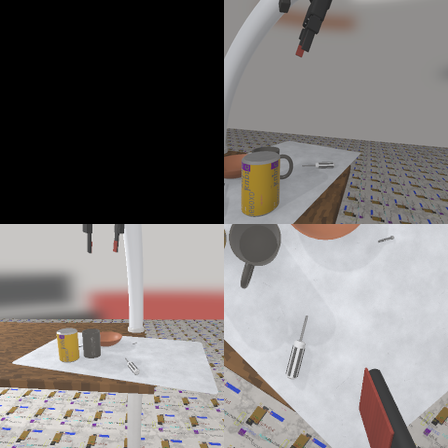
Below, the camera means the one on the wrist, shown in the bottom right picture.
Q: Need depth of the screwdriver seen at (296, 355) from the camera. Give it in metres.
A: The screwdriver seen at (296, 355) sits 0.466 m from the camera.
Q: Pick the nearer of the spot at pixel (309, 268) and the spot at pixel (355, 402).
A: Of the two, the spot at pixel (309, 268) and the spot at pixel (355, 402), the one nearest the camera is the spot at pixel (309, 268).
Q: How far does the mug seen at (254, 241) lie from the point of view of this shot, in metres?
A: The distance from the camera to the mug seen at (254, 241) comes out to 0.424 m.
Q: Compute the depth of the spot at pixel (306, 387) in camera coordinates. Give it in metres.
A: The spot at pixel (306, 387) lies at roughly 0.503 m from the camera.
